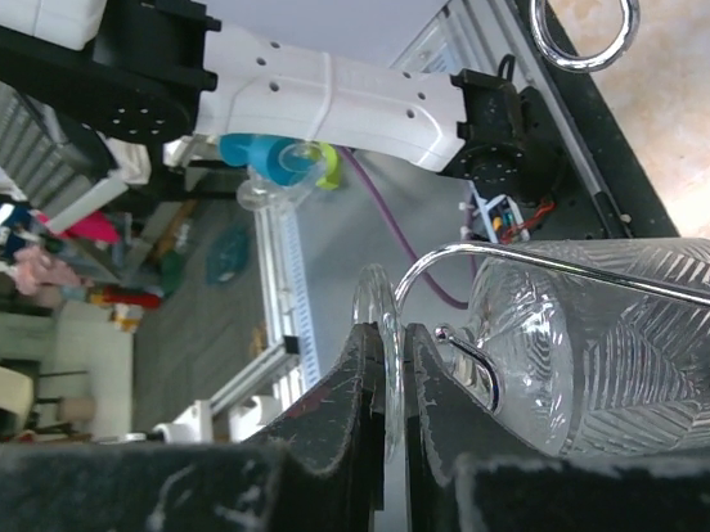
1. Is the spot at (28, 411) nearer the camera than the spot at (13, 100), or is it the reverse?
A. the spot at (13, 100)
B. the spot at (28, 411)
A
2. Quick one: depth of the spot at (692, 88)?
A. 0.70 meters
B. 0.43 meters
B
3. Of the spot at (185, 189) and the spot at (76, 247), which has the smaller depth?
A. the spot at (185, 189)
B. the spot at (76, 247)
A
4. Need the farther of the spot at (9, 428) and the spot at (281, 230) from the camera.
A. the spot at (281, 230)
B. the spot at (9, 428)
B
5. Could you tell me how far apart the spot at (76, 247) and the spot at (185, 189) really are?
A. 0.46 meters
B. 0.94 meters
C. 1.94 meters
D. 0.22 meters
C
